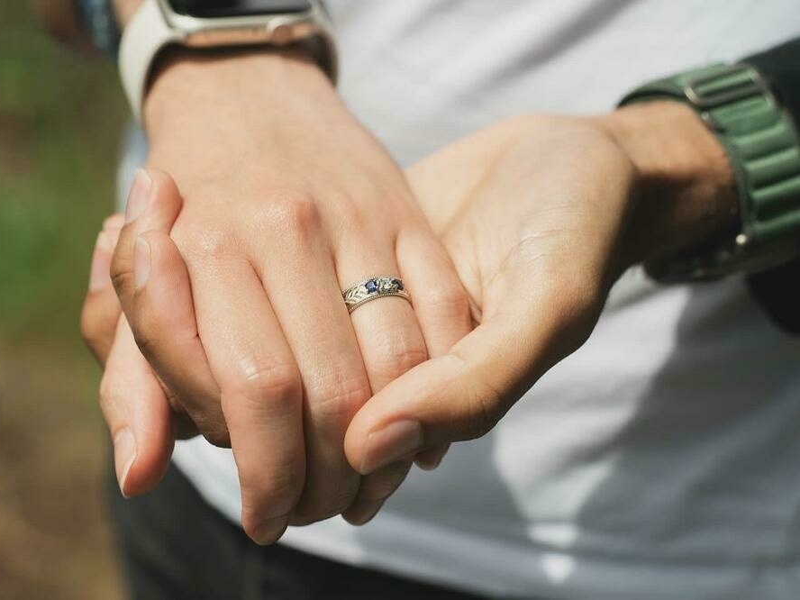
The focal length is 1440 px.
(1) how far is it the silver ring at (x=374, y=291) to the watch band buckle at (x=721, y=91)
Tell me briefly.
Solution: Roughly 5.1 inches in a straight line.
(2) The watch band buckle at (x=721, y=91): how long? Tell me briefly.
Solution: 0.9 inches or so.
(3) real length of the silver ring at (x=374, y=291)? Answer in a sentence.
Solution: I'd put the silver ring at (x=374, y=291) at 0.7 inches.
